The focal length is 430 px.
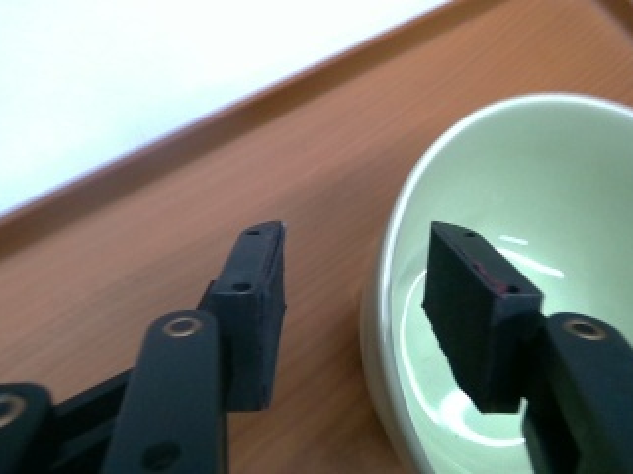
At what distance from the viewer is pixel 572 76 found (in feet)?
0.70

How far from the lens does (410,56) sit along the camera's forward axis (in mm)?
196

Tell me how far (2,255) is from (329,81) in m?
0.13

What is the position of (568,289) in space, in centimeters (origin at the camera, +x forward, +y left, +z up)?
(15.7, -9.3, -1.9)

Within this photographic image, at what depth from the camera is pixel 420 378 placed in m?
0.15

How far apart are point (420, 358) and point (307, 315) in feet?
0.14

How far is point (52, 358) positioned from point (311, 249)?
8.8 centimetres

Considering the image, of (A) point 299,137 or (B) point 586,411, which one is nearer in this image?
(B) point 586,411

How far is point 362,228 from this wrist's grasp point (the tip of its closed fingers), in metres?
0.05

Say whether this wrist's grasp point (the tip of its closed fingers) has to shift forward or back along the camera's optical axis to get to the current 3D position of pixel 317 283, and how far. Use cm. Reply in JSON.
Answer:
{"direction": "forward", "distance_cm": 3.9}

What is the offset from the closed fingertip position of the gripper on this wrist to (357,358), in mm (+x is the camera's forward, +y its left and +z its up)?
(33, -5, -34)

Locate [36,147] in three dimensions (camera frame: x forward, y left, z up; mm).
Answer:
(147, 97, 31)

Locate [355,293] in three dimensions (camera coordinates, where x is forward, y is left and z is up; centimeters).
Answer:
(15.4, -1.4, -2.0)

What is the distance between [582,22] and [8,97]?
0.27 m

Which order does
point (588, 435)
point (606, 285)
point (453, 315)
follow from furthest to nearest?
point (606, 285) → point (453, 315) → point (588, 435)

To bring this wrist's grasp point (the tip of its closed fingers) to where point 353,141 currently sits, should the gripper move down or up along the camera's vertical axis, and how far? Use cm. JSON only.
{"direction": "up", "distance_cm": 4.7}

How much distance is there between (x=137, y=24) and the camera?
0.565 ft

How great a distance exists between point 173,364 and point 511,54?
217mm

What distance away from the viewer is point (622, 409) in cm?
5.3

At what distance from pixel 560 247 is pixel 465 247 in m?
0.09

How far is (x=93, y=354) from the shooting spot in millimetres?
130

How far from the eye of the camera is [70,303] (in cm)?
13.3

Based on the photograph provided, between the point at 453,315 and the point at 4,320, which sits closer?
the point at 453,315

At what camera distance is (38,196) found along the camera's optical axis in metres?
0.14

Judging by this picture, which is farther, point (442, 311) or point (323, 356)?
point (323, 356)

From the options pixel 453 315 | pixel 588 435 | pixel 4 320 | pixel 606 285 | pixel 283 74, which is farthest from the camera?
pixel 283 74

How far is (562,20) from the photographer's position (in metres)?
0.23
